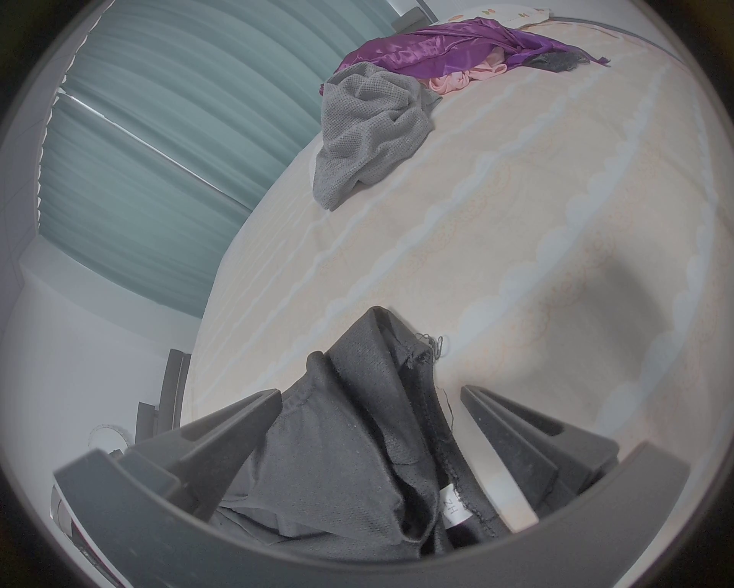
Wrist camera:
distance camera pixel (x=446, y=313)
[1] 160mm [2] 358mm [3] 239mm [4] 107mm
4
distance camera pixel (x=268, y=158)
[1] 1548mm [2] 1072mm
2
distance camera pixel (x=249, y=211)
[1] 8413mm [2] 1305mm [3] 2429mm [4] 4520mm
2
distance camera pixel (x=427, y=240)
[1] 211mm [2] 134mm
2
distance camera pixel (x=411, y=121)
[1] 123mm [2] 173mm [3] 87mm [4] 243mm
2
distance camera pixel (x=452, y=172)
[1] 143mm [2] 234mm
1
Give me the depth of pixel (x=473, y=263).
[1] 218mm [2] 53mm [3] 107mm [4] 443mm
3
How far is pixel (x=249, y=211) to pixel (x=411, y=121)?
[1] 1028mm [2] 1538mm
2
